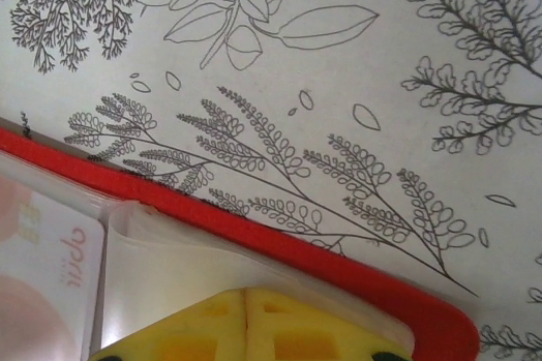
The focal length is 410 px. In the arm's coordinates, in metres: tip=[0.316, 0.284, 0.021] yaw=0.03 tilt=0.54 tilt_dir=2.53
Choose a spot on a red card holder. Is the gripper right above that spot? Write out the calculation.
Red card holder: pixel (446, 352)
Spot straight below the gripper: (260, 293)
Offset right in the image ≈ 0.042 m
Offset up in the image ≈ -0.004 m
Image right, in the arm's axes = (cos(yaw), sin(yaw)) = (cos(0.03), sin(0.03)) = (1.000, 0.030)
Image up, in the arm's axes = (-sin(yaw), cos(yaw)) = (-0.030, 1.000)
Move = offset right · image right + offset up · image up = 0.042 · (1.000, 0.030) + (-0.004) · (-0.030, 1.000) = (0.042, -0.003) m
Goal = tip + move = (0.316, 0.284) + (0.042, -0.003) = (0.358, 0.281) m
Length of the move = √(0.042² + (-0.003)²) = 0.042 m
Lined up (within 0.02 m)? 0.042 ≥ 0.02, so no
